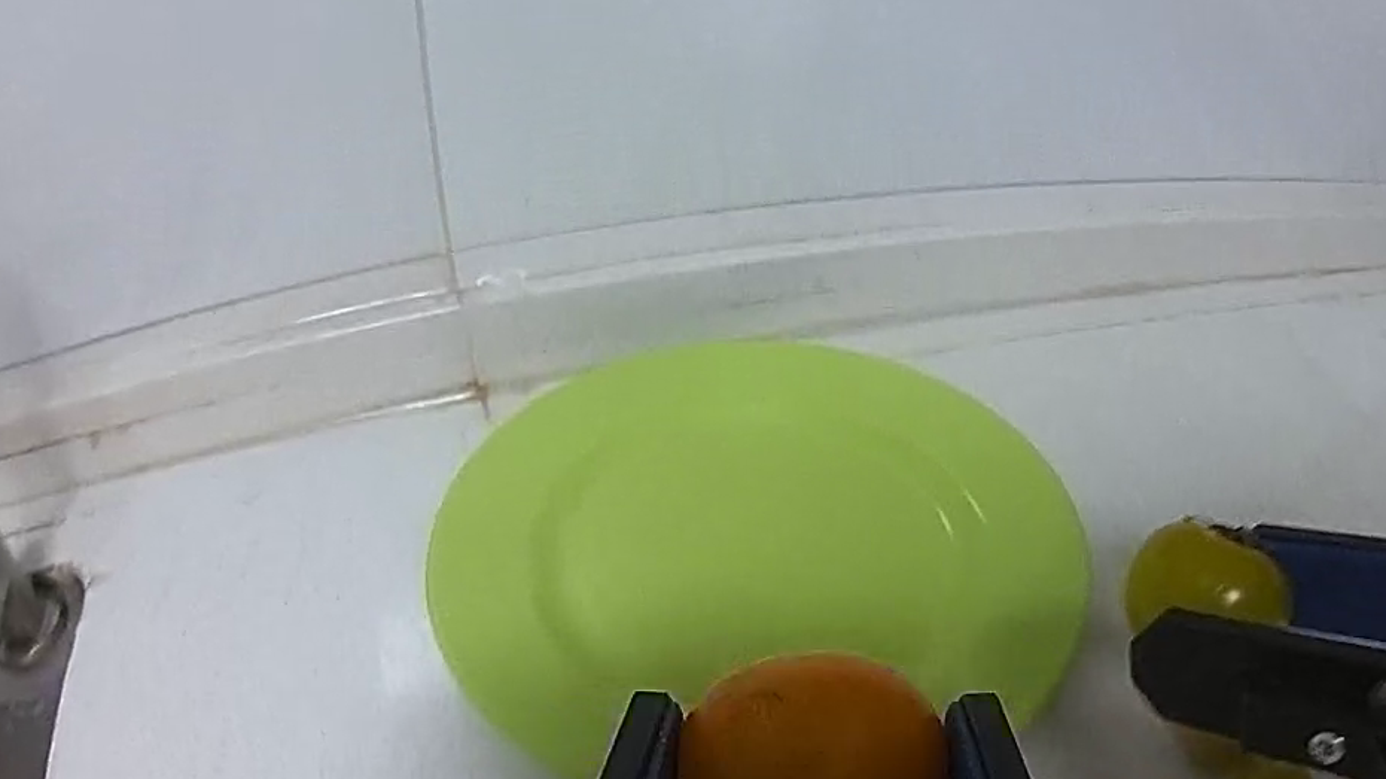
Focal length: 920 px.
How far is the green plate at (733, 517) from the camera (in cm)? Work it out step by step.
True size ≈ 22.2 cm
Edge pixels: (424, 588), (1076, 507)
Size in pixels = sqrt((1076 - 424)^2 + (588 - 507)^2) = 657 px
Distance = focal length * true size / size in pixels = 920 * 22.2 / 657 = 31.1 cm
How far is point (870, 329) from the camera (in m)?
0.437
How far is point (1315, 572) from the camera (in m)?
0.141
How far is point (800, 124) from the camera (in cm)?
37.7
